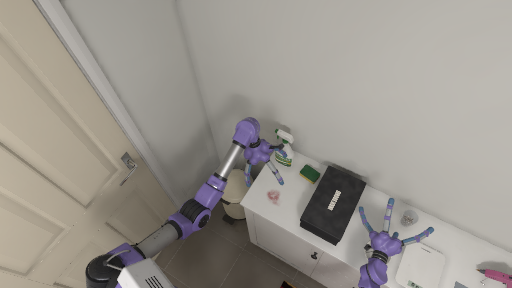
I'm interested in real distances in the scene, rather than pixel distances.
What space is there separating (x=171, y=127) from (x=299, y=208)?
808 mm

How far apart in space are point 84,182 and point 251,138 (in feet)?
2.425

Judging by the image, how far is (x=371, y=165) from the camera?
60.38 inches

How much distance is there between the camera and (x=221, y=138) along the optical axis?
2.215 meters

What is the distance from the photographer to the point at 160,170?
1821mm

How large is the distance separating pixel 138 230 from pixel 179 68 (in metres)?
1.003

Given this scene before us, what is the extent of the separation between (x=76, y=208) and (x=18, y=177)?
0.346 metres

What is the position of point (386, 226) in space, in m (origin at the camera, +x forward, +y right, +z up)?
(1.257, 0.508, -0.321)

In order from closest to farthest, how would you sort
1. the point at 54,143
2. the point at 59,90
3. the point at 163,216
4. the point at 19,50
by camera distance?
the point at 19,50 → the point at 59,90 → the point at 54,143 → the point at 163,216

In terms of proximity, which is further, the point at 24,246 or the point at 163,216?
the point at 163,216

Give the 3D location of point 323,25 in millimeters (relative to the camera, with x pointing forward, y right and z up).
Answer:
(1075, 225, 395)

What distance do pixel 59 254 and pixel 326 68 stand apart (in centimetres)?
138.1

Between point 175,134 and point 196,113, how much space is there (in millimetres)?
194

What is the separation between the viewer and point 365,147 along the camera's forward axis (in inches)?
57.22

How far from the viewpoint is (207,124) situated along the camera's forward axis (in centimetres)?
211.4

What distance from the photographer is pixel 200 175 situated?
2.356 m

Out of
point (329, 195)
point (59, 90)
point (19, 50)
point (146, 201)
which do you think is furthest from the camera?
point (146, 201)

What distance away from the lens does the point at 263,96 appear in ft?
5.153

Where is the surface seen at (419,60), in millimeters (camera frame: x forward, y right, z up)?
(988, 501, 256)

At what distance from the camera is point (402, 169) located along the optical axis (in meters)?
1.433

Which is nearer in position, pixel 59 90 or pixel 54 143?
pixel 59 90

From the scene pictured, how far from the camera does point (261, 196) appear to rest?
1668 mm

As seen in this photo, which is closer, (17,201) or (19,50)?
(19,50)
